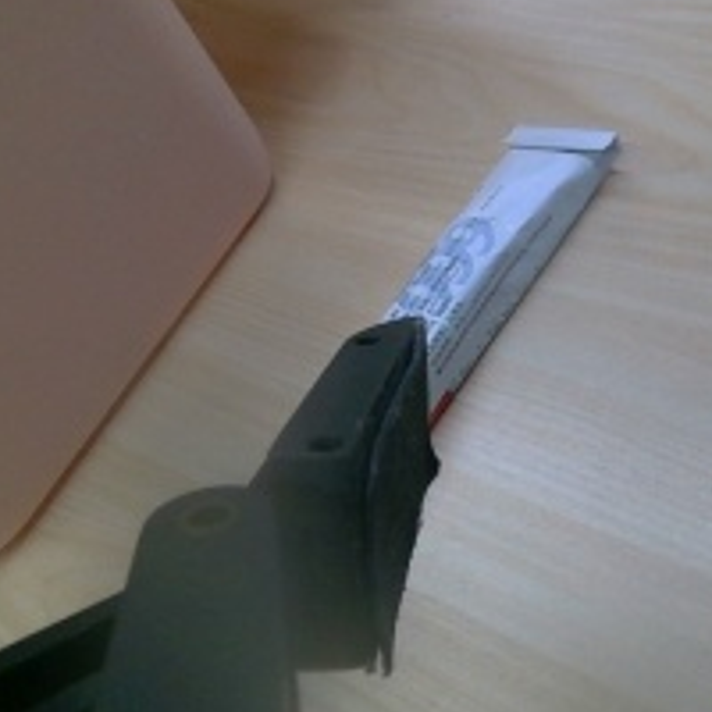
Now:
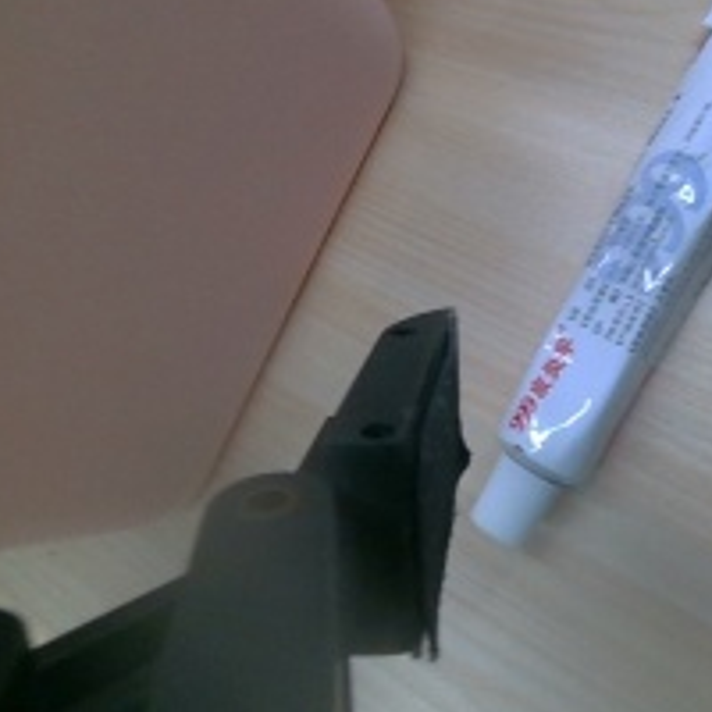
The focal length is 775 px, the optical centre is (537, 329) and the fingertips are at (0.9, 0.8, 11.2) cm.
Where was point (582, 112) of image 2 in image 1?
[410, 212]
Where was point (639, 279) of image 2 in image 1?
[433, 306]
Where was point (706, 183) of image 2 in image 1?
[494, 237]
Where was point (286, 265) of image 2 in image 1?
[143, 329]
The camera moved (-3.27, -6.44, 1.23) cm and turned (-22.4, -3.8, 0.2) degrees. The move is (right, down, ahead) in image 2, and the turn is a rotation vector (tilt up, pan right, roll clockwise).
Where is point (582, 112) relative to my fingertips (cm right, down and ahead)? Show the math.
Same point in image 1: (410, 212)
Lens distortion: small
With the camera's turn undone = (410, 212) rotated by (22.4, 3.8, -0.2) degrees = (447, -133)
Shift in y = -133 - 112 = -245 px
Pixels from centre = -133 - 329 = -462 px
Depth = (focal length · move down - pixels from centre · move ahead) / shift = (775 · (-6.44) - (-462) · 1.23) / (-245) = (-4991 - (-568.26)) / (-245) = -4422.74 / (-245) = 18.1 cm
Right of the camera = (x - centre x) · depth / focal length = (582 - 537) · 18.1 / 775 = 1.1 cm
Down from the camera = (y - centre y) · depth / focal length = (112 - 329) · 18.1 / 775 = -5.1 cm
From the fingertips = (right, down, depth) - fingertips = (1.1, -5.1, 18.1) - (0.9, 0.8, 11.2) = (0.2, -5.9, 6.9) cm
Would closing now pinch that exact spot? no
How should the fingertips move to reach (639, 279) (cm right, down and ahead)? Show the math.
Same point in image 1: (433, 306)
Lens distortion: small
With the camera's turn undone = (433, 306) rotated by (22.4, 3.8, -0.2) degrees = (478, -16)
Shift in y = -16 - 279 = -295 px
Pixels from centre = -16 - 329 = -345 px
Depth = (focal length · move down - pixels from centre · move ahead) / shift = (775 · (-6.44) - (-345) · 1.23) / (-295) = (-4991 - (-424.35)) / (-295) = -4566.65 / (-295) = 15.5 cm
Right of the camera = (x - centre x) · depth / focal length = (639 - 537) · 15.5 / 775 = 2.0 cm
Down from the camera = (y - centre y) · depth / focal length = (279 - 329) · 15.5 / 775 = -1.0 cm
From the fingertips = (right, down, depth) - fingertips = (2.0, -1.0, 15.5) - (0.9, 0.8, 11.2) = (1.1, -1.8, 4.3) cm
Would closing now pinch that exact spot? no
